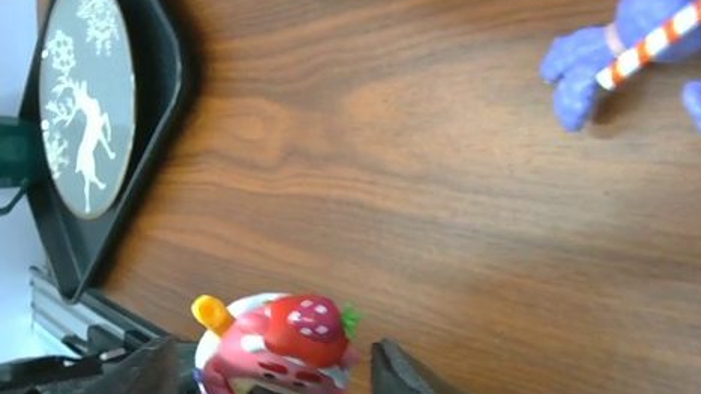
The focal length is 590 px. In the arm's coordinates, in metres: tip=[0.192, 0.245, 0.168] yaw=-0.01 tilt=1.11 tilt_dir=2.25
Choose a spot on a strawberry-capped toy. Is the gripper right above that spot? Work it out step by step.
Strawberry-capped toy: at (276, 357)
Going straight down, the gripper lands at: (271, 351)
Error right in the picture ≈ 0.016 m
Error up in the picture ≈ 0.003 m
Picture right, in the arm's axes = (cos(yaw), sin(yaw)) = (cos(-0.01), sin(-0.01)) = (1.000, -0.010)
Picture up, in the arm's axes = (-sin(yaw), cos(yaw)) = (0.010, 1.000)
Move = error right * picture right + error up * picture up = 0.016 * (1.000, -0.010) + 0.003 * (0.010, 1.000) = (0.016, 0.003) m
Goal = tip + move = (0.192, 0.245) + (0.016, 0.003) = (0.208, 0.248) m
Length of the move = sqrt(0.016^2 + 0.003^2) = 0.016 m
Lined up (within 0.02 m)? 0.016 < 0.02, so yes
